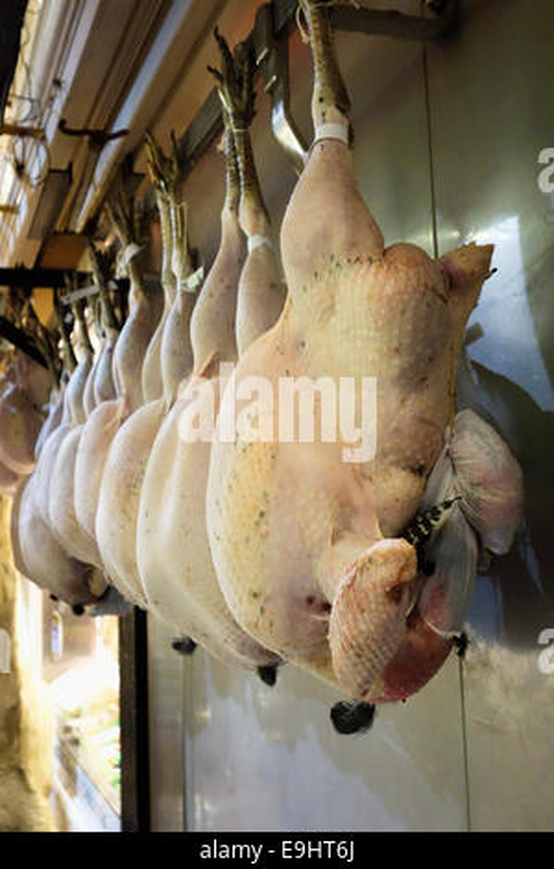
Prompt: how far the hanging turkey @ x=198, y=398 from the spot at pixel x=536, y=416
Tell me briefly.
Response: The distance is about 342mm.

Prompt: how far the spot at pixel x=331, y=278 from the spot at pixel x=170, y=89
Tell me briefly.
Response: The distance is about 885mm.

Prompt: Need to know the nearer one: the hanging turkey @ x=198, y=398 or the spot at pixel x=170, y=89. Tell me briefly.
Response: The hanging turkey @ x=198, y=398 is in front.

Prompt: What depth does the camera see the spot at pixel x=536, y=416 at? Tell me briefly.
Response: The camera is 1162mm from the spot at pixel x=536, y=416.

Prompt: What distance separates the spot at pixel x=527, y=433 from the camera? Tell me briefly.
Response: The spot at pixel x=527, y=433 sits about 1171mm away.

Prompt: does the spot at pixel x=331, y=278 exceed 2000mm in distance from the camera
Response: No.

